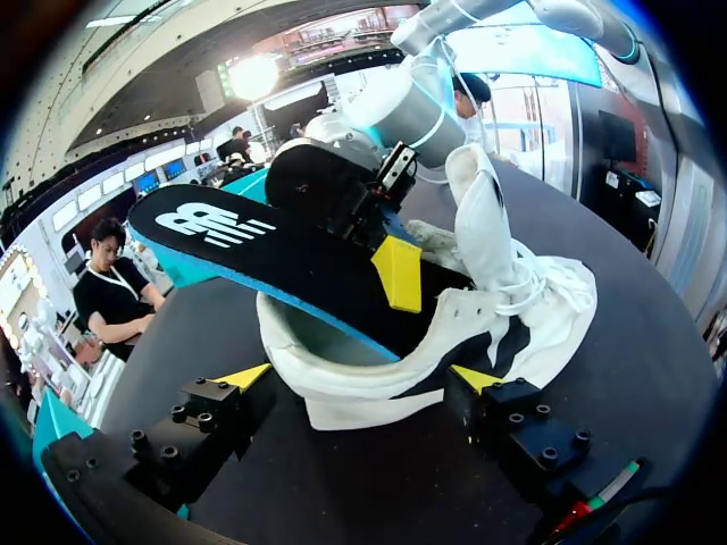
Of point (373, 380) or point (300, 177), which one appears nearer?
point (373, 380)

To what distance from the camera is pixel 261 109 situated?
4.905m

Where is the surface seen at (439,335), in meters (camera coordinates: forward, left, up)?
(0.114, -0.039, -0.029)

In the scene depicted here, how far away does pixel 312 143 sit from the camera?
160 millimetres

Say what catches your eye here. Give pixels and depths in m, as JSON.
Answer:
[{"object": "insole", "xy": [262, 256], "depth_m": 0.102}, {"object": "shoe", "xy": [534, 308], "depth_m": 0.124}]

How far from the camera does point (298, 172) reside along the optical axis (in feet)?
0.552

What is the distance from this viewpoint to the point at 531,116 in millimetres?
2207

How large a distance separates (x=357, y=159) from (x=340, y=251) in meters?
0.099

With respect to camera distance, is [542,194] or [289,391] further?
[542,194]

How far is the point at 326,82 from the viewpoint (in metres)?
4.754

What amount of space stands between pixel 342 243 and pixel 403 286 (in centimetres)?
4.2

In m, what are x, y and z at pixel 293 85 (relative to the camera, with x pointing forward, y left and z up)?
(4.677, 1.798, 5.109)

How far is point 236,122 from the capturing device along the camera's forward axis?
5044mm

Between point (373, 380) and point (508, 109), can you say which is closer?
point (373, 380)

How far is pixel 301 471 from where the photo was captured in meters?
0.139

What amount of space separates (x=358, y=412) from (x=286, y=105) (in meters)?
6.946

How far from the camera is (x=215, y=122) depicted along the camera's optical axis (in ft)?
15.896

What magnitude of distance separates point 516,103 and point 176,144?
811.9 cm
